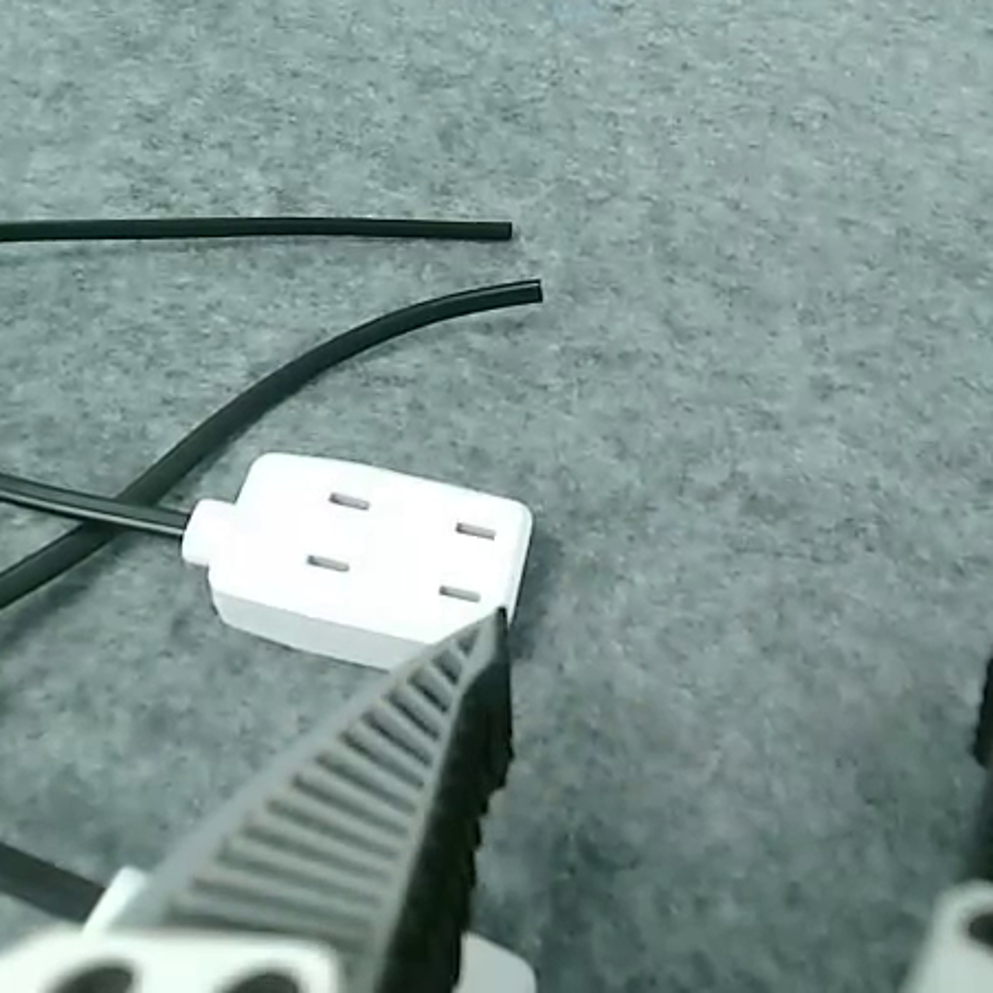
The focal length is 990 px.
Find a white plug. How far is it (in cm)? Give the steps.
Pixel: (350, 563)
Endpoints: (189, 524), (514, 599)
Size in the image = sqrt((514 - 189)**2 + (599 - 524)**2) = 334 px
True size ~ 5.6 cm
Depth = focal length * true size / size in the image = 990 * 5.6 / 334 = 16.6 cm
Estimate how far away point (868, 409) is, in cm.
22.8
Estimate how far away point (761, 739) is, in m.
0.18
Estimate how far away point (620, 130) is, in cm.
26.7
